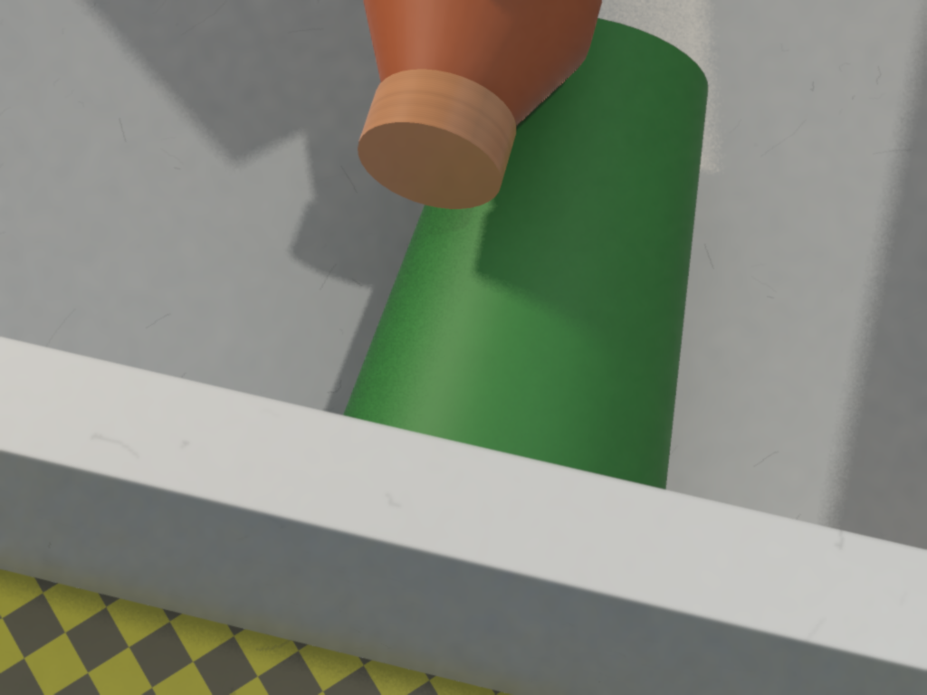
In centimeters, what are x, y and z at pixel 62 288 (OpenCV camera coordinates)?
(-10.4, -1.5, 44.7)

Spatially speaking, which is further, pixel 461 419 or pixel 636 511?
pixel 461 419

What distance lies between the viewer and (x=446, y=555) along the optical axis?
20.6cm

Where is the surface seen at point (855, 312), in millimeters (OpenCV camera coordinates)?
(99, -9, 436)

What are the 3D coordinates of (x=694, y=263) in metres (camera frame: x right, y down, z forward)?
(0.059, -0.021, 0.441)

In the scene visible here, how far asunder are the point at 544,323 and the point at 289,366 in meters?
0.098

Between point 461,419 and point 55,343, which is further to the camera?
point 55,343

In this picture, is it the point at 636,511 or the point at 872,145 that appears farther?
the point at 872,145

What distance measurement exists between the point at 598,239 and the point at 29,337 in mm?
160

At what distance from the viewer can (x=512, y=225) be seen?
37.1cm

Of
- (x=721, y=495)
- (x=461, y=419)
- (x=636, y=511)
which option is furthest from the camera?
(x=721, y=495)

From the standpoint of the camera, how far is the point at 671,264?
38.3 centimetres

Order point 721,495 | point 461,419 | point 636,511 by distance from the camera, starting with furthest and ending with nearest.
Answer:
1. point 721,495
2. point 461,419
3. point 636,511

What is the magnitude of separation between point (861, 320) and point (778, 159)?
0.157 feet

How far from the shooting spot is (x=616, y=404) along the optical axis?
364mm

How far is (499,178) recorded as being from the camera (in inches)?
13.58

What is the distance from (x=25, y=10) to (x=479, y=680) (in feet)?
0.723

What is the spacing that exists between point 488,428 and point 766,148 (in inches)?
5.44

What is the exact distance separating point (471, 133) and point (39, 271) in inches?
6.29

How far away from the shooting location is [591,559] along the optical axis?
0.673 feet

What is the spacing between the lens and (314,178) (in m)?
0.452

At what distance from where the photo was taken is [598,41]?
38.7cm

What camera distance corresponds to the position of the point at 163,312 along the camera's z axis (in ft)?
1.456
